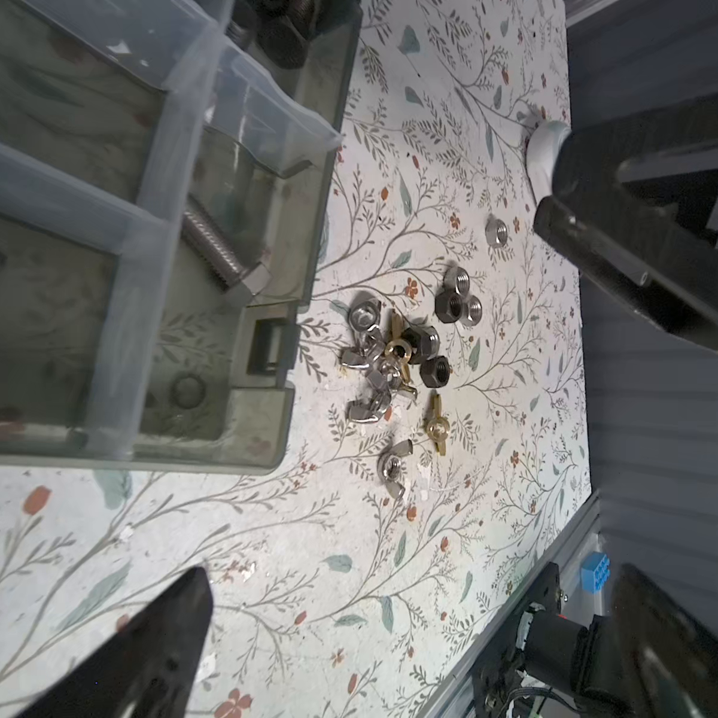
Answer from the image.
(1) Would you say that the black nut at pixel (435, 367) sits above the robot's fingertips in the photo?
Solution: yes
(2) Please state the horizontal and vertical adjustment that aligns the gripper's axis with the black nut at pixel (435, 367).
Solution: right by 2.4 centimetres; down by 6.2 centimetres
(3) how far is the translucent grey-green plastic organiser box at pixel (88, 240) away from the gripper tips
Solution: ~17.0 centimetres
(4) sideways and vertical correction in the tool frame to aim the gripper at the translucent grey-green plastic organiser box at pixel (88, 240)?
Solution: left by 12.4 centimetres; up by 5.6 centimetres
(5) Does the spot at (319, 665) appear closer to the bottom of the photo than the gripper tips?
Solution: yes
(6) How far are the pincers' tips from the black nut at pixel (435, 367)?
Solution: ~23.3 centimetres
